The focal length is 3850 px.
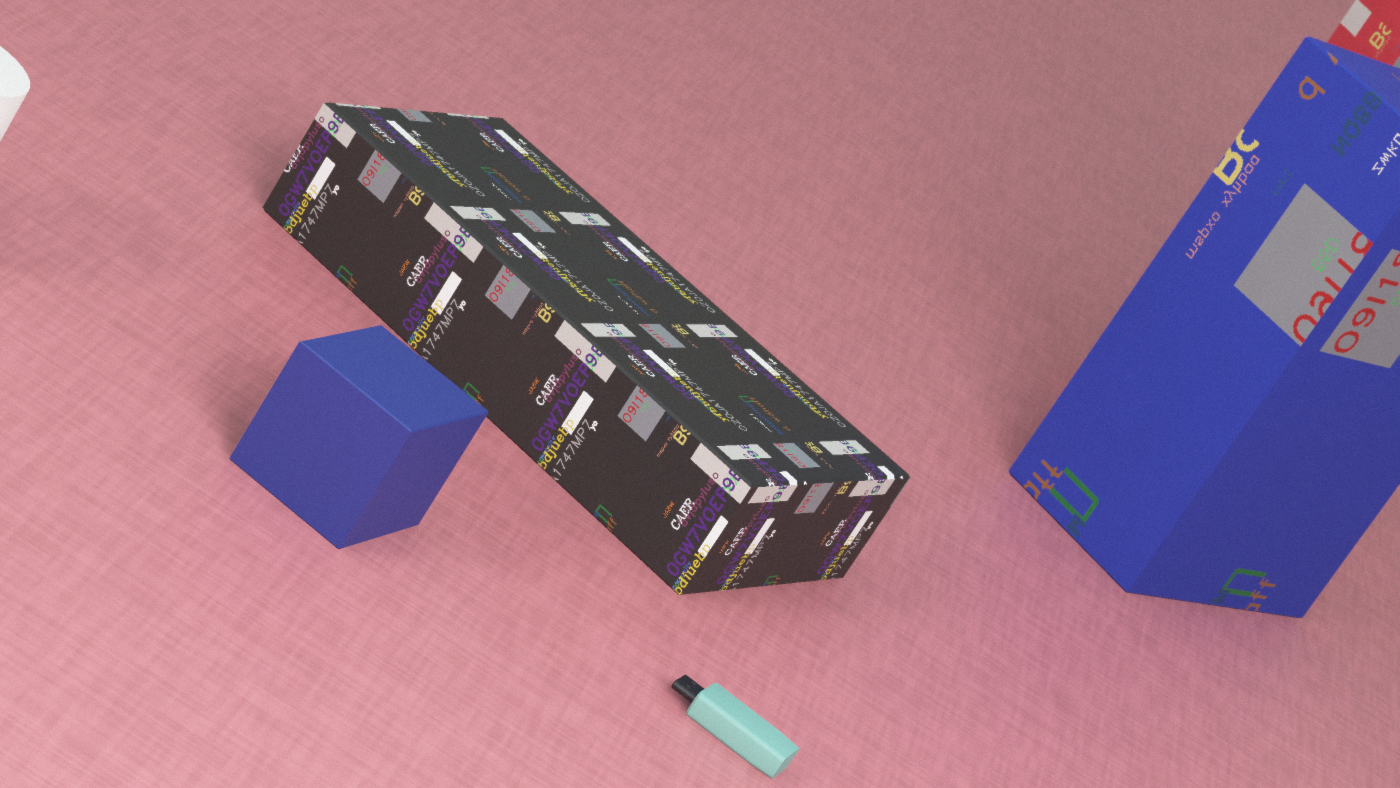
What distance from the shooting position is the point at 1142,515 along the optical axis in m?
1.195

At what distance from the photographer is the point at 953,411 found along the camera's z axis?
1255 millimetres

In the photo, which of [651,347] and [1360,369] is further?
[1360,369]

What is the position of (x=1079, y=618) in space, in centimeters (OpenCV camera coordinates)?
(11.4, 6.7, 115.3)

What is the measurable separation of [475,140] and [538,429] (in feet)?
0.376

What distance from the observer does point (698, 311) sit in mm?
1080

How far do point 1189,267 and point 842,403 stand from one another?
116mm

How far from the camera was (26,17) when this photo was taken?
1097 millimetres

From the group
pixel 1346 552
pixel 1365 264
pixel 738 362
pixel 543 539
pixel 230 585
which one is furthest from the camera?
pixel 1346 552

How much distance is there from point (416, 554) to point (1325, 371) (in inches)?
14.24

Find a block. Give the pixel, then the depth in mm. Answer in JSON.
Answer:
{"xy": [358, 435], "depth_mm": 906}

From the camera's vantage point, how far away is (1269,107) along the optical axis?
1.182m

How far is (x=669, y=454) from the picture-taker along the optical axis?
1.001m

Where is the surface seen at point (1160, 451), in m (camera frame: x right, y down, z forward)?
(0.143, 0.018, 1.193)

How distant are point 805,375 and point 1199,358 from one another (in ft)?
0.401

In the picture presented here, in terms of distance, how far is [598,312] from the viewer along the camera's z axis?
1035 millimetres

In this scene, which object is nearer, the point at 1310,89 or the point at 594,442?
the point at 594,442

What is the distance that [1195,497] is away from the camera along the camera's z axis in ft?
3.882
